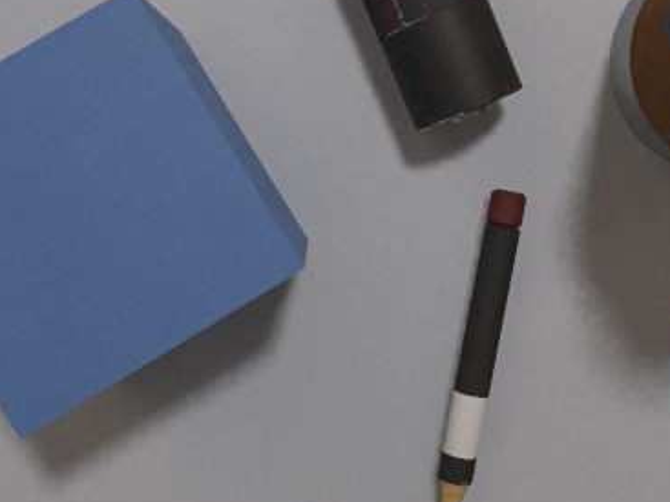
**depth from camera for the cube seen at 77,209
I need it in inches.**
Roughly 6.4 inches from the viewpoint.

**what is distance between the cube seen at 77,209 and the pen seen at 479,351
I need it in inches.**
The distance is about 3.9 inches.

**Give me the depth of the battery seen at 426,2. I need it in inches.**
Its depth is about 7.5 inches.

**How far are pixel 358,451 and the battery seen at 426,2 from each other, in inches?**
Looks like 4.2 inches.

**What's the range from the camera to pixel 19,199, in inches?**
Its depth is about 6.4 inches.

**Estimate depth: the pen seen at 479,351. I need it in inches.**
8.5 inches from the camera.

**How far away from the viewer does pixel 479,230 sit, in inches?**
That's 8.7 inches.

